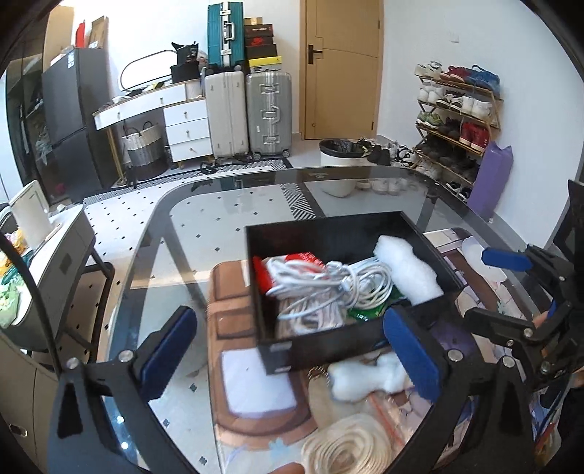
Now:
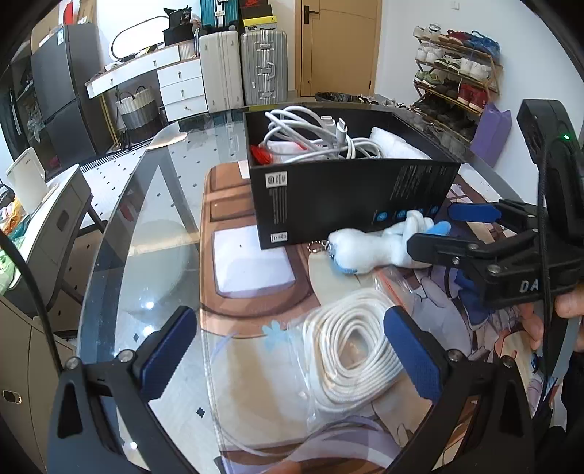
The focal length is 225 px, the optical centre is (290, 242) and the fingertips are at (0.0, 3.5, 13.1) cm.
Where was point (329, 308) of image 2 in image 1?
[324, 435]
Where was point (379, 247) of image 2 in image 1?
[373, 380]
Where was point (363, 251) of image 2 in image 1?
[358, 385]
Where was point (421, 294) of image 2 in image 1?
[407, 409]
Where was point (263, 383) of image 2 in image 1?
out of view
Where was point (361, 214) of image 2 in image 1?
[359, 343]
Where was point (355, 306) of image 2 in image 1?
[347, 433]
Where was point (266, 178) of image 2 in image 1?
[271, 346]
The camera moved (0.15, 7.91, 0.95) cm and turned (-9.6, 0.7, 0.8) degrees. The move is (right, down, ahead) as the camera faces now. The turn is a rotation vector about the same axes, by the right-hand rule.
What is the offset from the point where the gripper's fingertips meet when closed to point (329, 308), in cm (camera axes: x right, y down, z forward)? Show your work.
Same point in image 1: (324, 435)
Lens distortion: too large to triangulate
Depth ≈ 12.6 cm
Right of the camera ≈ 2.3 cm
Down from the camera ≈ 3.8 cm
Offset = (right, down, depth) - fingertips = (2.3, 3.8, 12.6) - (0.0, 3.5, 13.1) = (2.3, 0.3, -0.5) cm
Between the fingers? maybe
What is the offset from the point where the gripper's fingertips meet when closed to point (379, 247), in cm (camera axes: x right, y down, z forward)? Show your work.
Same point in image 1: (373, 380)
Lens distortion: too large to triangulate
Depth ≈ 15.3 cm
Right of the camera ≈ 6.4 cm
Down from the camera ≈ 0.4 cm
Offset = (right, down, depth) - fingertips = (6.4, 0.4, 15.3) - (0.0, 3.5, 13.1) = (6.4, -3.1, 2.2) cm
Between the fingers? no
